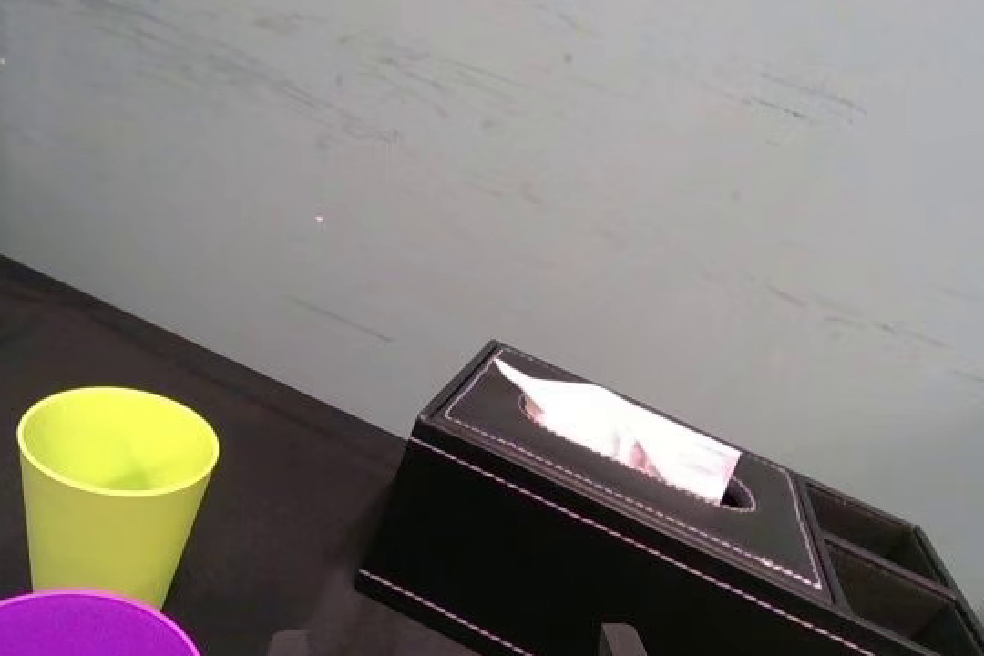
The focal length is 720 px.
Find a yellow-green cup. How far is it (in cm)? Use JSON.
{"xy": [119, 461], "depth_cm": 27.1}
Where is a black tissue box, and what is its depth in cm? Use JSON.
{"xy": [788, 600], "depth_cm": 26.4}
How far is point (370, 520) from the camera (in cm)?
38.1
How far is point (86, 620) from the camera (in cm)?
17.7
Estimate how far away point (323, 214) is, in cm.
70.6
